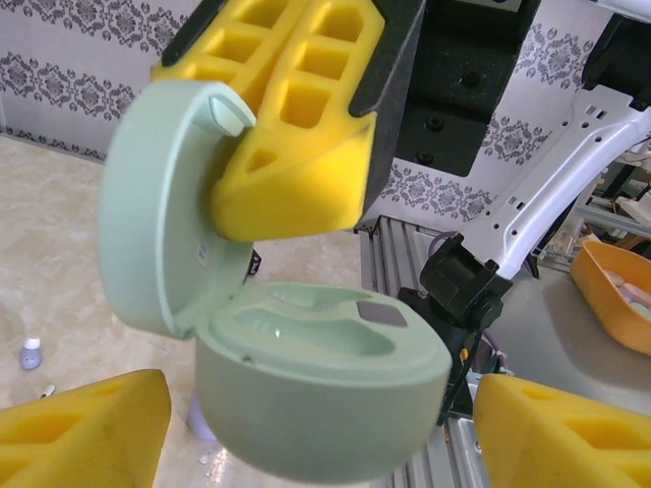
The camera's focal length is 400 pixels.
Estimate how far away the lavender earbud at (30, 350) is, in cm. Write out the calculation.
Physical size ≈ 2.7 cm
Endpoints: (30, 338), (30, 369)
Apparent size = 369 − 338 = 31 px
Depth = focal length × physical size / apparent size = 400 × 2.7 / 31 = 34.8 cm
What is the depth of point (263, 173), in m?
0.08
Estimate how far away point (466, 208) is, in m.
0.74
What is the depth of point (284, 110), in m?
0.09
